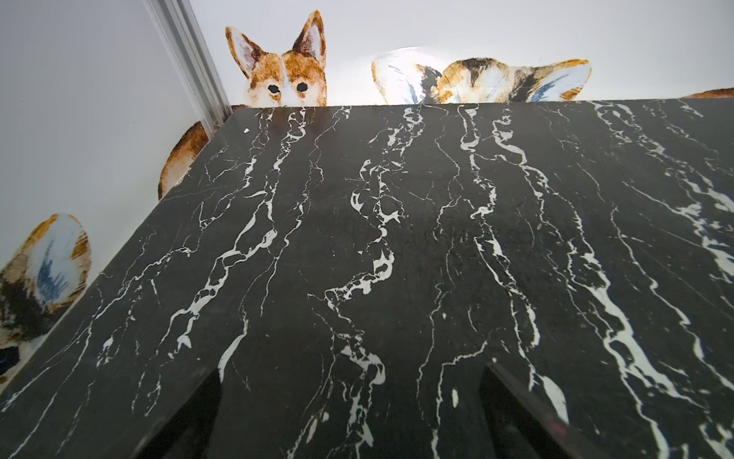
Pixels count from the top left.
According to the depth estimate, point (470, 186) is 269 mm from the camera.
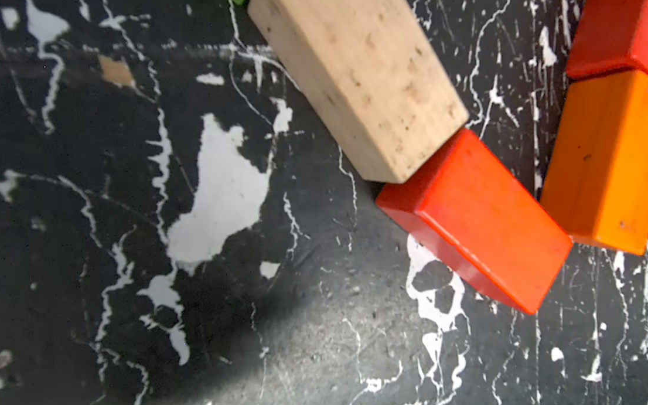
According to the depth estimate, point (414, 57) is 104 mm from the camera.
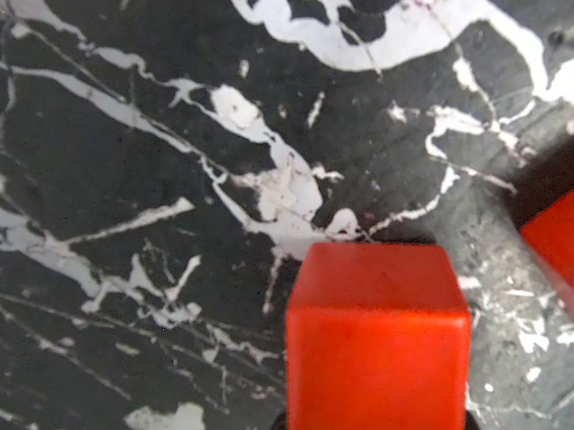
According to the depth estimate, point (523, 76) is 81 mm from the camera.
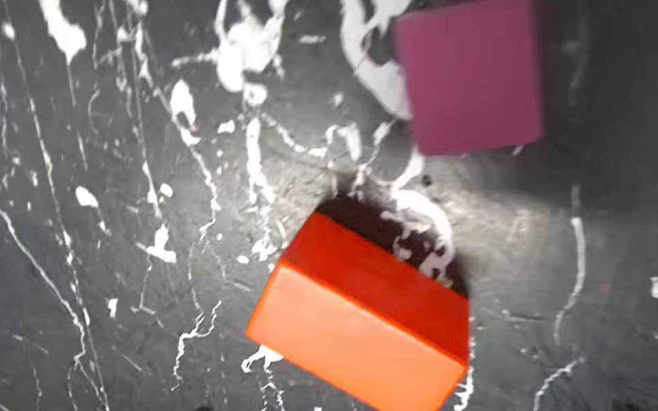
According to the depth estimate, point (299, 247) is 135 mm from the camera.
